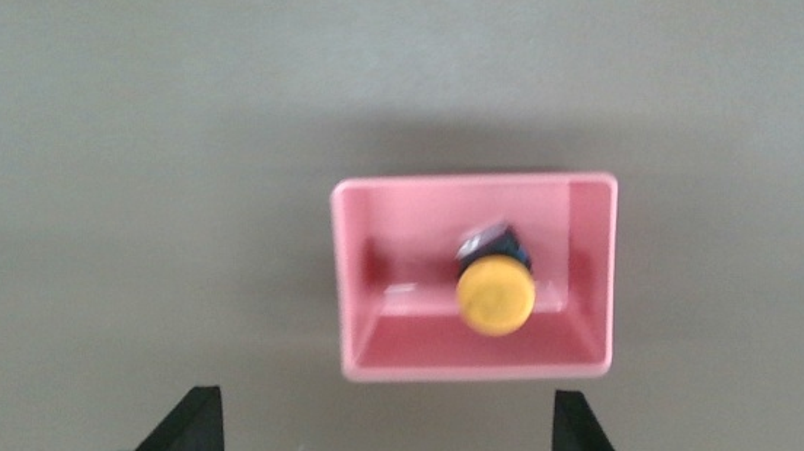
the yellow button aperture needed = 3.9cm.
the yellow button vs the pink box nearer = The yellow button.
